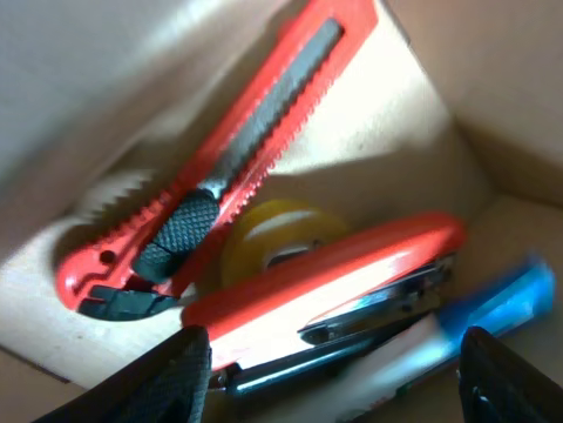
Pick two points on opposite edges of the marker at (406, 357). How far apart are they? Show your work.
Physical size: about 1.5 cm
Opposite edges: (395, 337), (417, 376)
Size in the image = sqrt((417 - 395)^2 + (376 - 337)^2) = 45 px
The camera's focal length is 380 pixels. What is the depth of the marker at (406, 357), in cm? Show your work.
Distance = focal length * physical size / size in the image = 380 * 1.5 / 45 = 12.7 cm
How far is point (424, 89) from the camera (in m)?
0.163
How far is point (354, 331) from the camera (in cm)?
13.4
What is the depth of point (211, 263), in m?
0.144
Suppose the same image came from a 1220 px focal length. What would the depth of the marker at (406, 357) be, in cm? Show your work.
Distance = focal length * physical size / size in the image = 1220 * 1.5 / 45 = 40.7 cm
